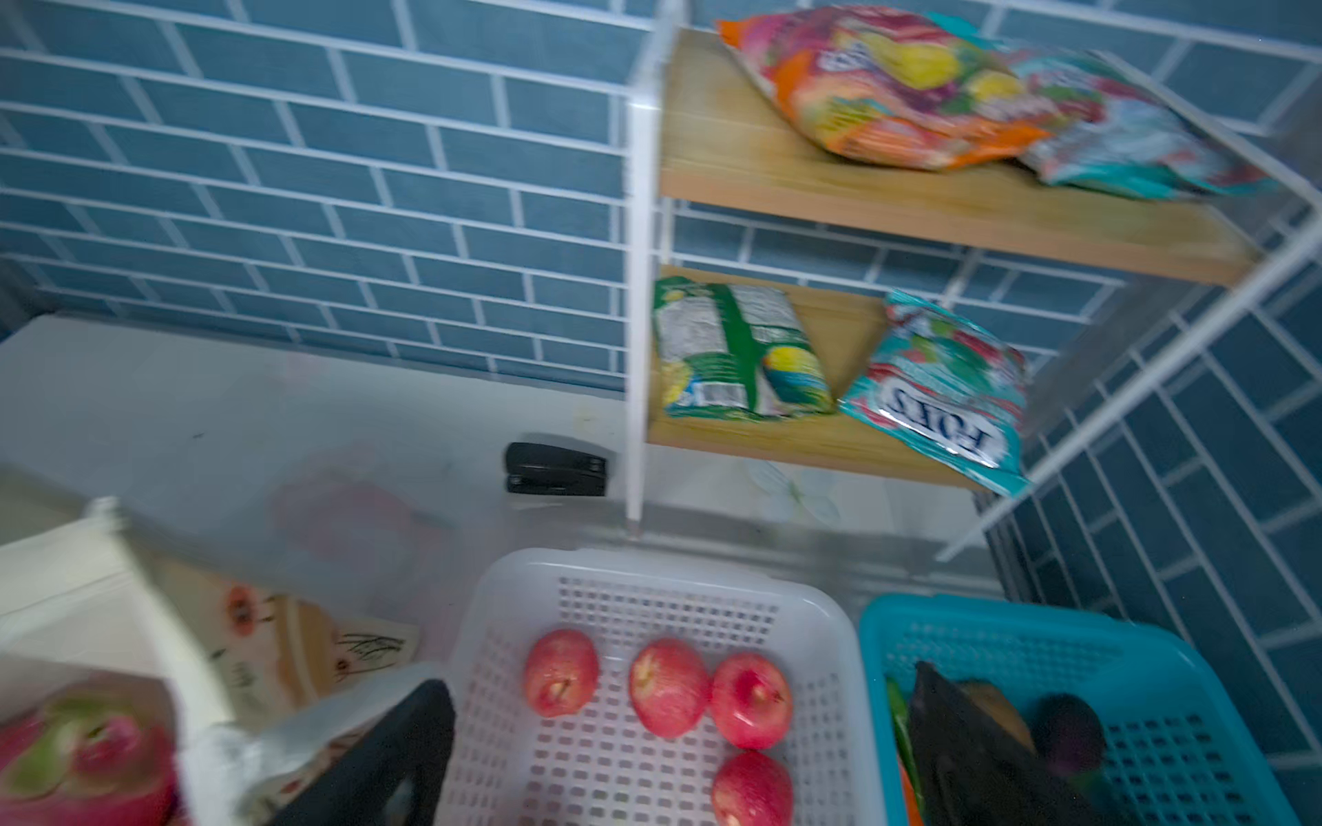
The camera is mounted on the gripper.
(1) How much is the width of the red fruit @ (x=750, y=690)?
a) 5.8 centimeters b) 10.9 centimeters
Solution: a) 5.8 centimeters
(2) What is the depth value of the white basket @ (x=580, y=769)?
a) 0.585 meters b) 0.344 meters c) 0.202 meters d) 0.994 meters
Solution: b) 0.344 meters
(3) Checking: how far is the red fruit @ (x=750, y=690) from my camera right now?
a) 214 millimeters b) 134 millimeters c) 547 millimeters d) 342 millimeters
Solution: d) 342 millimeters
